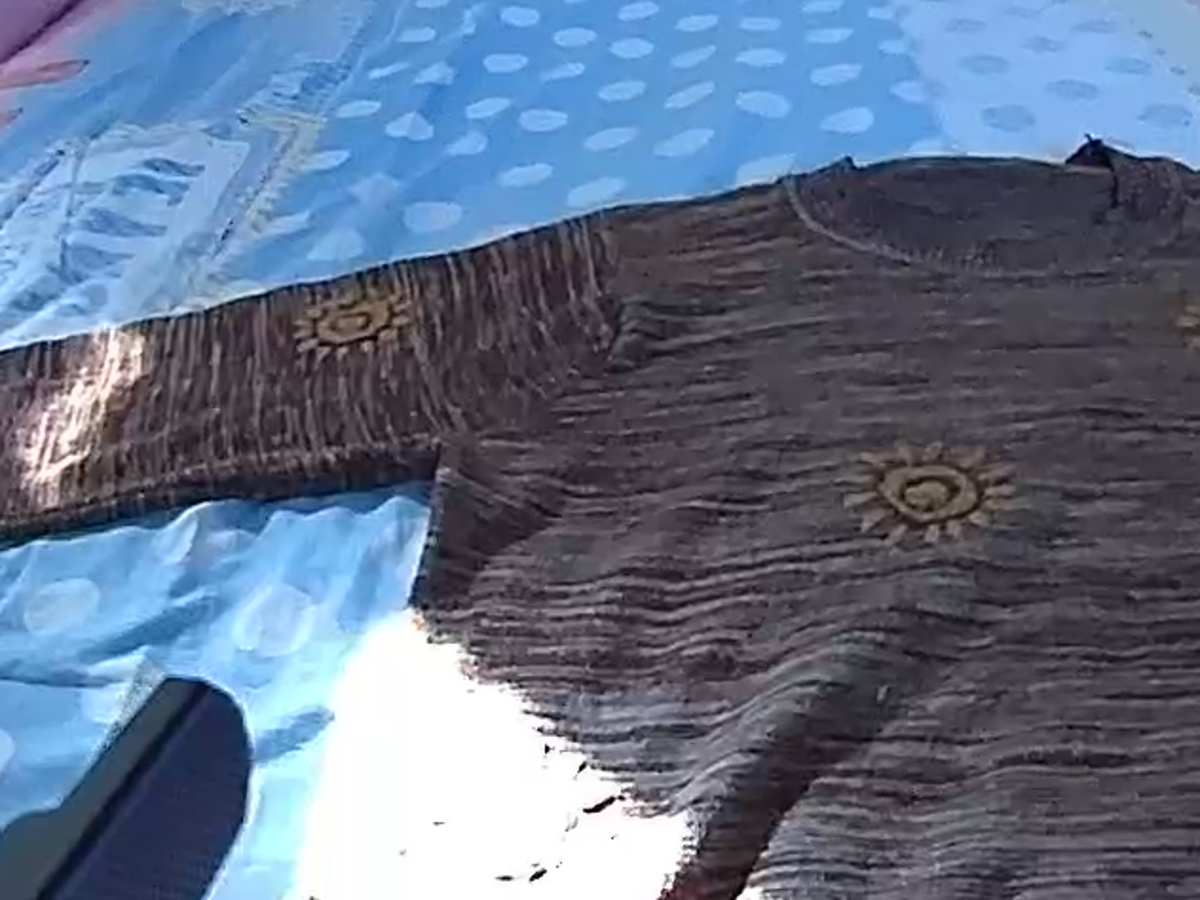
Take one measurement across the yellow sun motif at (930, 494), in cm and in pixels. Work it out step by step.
Actual size ≈ 4.8 cm
Edges: (855, 494), (1011, 494)
Apparent size = 1011 - 855 = 156 px
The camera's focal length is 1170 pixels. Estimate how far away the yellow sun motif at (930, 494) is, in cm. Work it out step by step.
Depth = focal length * actual size / apparent size = 1170 * 4.8 / 156 = 36.0 cm
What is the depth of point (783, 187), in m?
0.515
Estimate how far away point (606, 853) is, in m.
0.260
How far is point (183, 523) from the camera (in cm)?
37.7
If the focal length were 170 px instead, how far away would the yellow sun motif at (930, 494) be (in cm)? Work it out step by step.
Depth = focal length * actual size / apparent size = 170 * 4.8 / 156 = 5.2 cm
